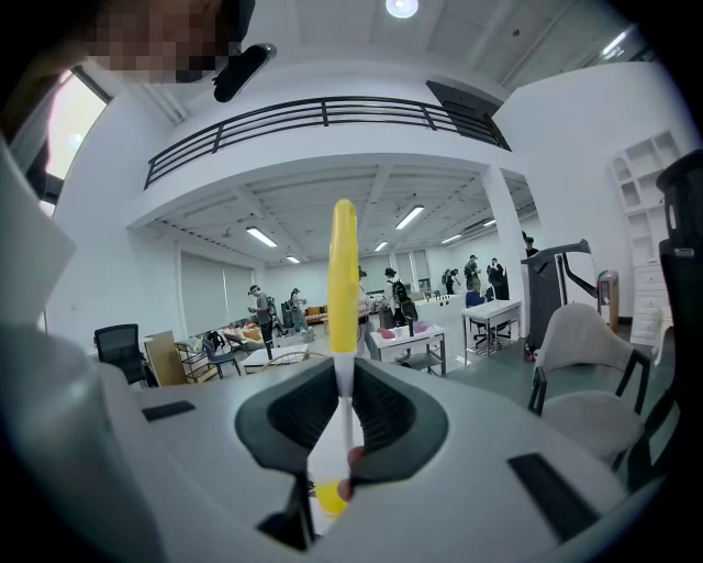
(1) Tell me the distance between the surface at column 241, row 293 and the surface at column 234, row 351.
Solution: 2.09 m.
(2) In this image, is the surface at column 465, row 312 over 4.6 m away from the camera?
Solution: Nope.
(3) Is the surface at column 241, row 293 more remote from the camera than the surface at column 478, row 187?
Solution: Yep.
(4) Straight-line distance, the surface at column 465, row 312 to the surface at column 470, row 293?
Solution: 1.42 m.
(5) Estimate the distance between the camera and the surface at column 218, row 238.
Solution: 3.24 m.
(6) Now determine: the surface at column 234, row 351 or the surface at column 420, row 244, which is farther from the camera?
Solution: The surface at column 420, row 244.
